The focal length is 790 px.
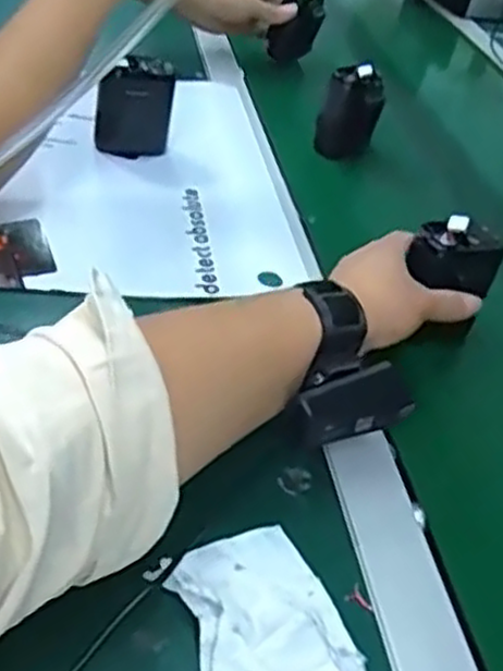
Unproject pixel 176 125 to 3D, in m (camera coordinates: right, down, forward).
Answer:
(-0.074, -0.207, 0.767)

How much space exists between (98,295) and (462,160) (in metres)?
1.197

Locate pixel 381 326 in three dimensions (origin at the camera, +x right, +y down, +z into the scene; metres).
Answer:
(0.079, -0.006, 0.486)

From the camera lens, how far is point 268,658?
1.199 ft

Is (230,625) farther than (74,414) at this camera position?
Yes

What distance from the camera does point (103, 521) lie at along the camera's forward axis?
317 mm

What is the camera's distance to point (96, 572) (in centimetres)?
33.4

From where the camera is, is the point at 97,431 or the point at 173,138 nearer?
the point at 97,431

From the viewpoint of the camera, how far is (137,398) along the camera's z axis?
1.026ft

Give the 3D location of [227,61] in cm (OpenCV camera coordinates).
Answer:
(-3.1, -34.7, 98.4)

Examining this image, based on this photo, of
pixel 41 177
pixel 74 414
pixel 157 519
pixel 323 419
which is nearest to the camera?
pixel 74 414

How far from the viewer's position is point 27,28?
1.805ft

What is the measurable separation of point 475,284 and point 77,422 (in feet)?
1.136

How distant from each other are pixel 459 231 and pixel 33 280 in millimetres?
298

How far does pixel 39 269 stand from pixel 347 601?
0.310 meters

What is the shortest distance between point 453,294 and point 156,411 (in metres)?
0.276

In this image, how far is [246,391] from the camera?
391 millimetres

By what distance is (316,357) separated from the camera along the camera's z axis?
1.441 feet

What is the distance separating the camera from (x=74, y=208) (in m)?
0.645

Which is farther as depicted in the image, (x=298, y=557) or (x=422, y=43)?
(x=422, y=43)

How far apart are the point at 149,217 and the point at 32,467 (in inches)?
15.34

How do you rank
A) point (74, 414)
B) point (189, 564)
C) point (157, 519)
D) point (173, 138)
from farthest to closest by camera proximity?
point (173, 138)
point (189, 564)
point (157, 519)
point (74, 414)

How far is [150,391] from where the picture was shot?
319mm
